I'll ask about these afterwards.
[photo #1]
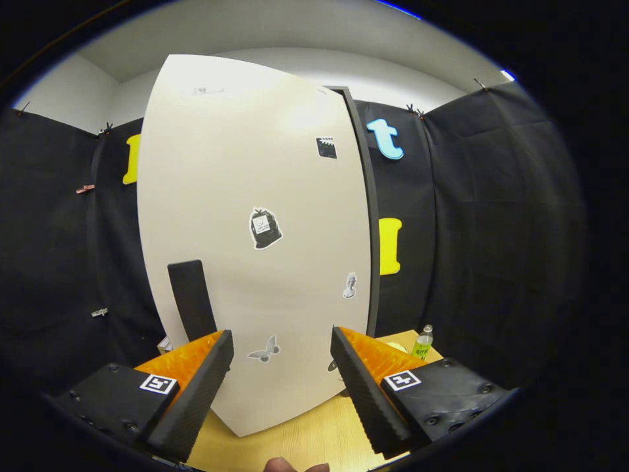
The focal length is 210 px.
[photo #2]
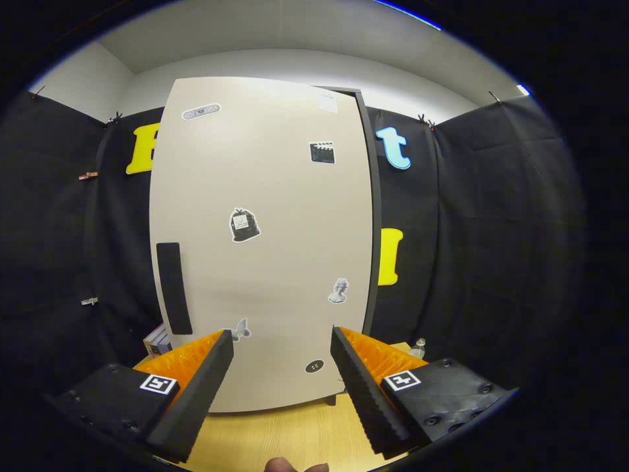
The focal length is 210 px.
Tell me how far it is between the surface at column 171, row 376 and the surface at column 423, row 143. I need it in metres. The surface at column 423, row 143 lies at a distance from the surface at column 171, row 376 of about 1.26 m.
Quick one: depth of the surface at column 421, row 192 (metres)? The z-distance from the camera to the surface at column 421, row 192 is 0.93 m.
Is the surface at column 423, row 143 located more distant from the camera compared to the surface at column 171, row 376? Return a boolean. True
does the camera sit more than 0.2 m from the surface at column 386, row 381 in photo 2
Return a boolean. False
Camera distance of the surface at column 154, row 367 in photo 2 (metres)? The surface at column 154, row 367 in photo 2 lies at roughly 0.07 m from the camera.
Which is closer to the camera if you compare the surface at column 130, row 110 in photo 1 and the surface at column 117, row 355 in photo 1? From the camera's viewpoint, the closer of the surface at column 130, row 110 in photo 1 and the surface at column 117, row 355 in photo 1 is the surface at column 117, row 355 in photo 1.
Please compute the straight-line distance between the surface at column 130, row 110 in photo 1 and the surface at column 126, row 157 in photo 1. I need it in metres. Between the surface at column 130, row 110 in photo 1 and the surface at column 126, row 157 in photo 1, the distance is 0.42 m.
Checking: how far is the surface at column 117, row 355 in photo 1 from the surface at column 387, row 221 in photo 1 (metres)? The distance separating the surface at column 117, row 355 in photo 1 and the surface at column 387, row 221 in photo 1 is roughly 1.46 m.
